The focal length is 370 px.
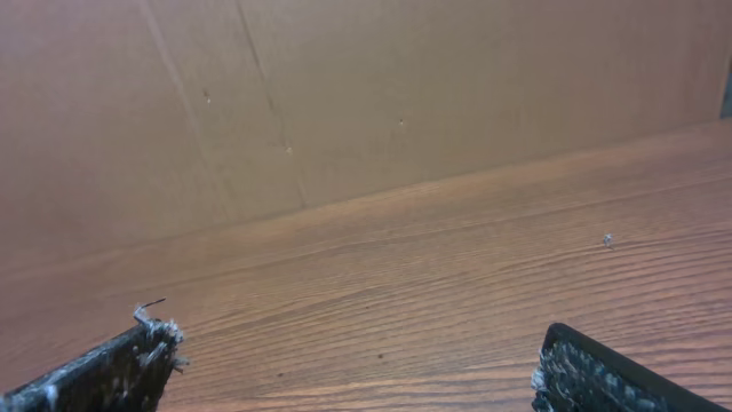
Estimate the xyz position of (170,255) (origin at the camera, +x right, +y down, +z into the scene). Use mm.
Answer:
(-329, 88, 634)

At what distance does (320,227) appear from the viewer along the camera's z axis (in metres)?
0.578

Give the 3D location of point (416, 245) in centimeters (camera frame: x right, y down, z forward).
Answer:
(6.8, 5.1, 46.5)

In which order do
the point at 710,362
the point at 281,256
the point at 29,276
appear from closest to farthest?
the point at 710,362 < the point at 281,256 < the point at 29,276

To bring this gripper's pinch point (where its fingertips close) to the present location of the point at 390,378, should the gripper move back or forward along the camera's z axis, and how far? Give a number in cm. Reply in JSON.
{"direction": "forward", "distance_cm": 20.5}

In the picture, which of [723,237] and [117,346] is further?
[723,237]

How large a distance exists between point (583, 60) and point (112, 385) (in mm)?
643

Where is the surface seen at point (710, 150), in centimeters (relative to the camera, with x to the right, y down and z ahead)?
(45.8, -7.1, 48.4)

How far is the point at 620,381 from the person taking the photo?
67 mm

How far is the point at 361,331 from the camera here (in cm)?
35.6

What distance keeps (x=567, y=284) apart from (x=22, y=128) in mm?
848

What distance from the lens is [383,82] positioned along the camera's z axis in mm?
564

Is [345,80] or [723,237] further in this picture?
[345,80]

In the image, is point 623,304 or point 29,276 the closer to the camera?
point 623,304

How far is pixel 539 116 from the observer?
22.61 inches

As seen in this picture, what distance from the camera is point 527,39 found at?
1.732ft

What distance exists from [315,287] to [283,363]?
0.109m

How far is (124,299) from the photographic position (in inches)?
21.07

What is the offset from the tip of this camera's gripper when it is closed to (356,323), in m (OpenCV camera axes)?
(-0.006, 0.083, 0.273)

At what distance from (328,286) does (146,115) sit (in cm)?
43.3

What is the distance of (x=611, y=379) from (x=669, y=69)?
25.86 inches

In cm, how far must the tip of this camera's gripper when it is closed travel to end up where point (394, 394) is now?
22.4

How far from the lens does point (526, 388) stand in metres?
0.263

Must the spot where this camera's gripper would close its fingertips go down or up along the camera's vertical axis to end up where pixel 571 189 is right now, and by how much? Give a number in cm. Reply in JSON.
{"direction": "up", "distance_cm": 5.5}

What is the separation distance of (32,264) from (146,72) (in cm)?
51.1

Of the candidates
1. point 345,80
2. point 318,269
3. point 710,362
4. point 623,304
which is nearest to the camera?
point 710,362

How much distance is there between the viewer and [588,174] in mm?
510
